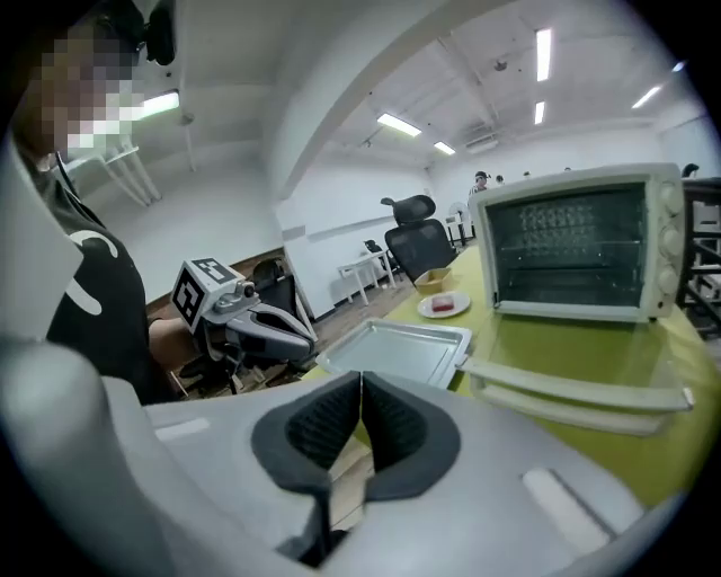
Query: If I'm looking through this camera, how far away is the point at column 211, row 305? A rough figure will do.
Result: 16 cm
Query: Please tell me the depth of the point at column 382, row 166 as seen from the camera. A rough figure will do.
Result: 374 cm
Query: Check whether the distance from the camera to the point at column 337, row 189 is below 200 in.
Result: yep
